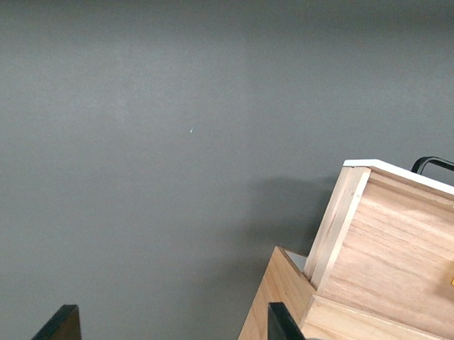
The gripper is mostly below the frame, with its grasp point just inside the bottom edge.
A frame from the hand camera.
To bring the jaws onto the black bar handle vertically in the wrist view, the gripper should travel 92 millimetres up.
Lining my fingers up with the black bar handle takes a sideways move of 301 millimetres to the right.
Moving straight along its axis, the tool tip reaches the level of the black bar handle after 257 millimetres.
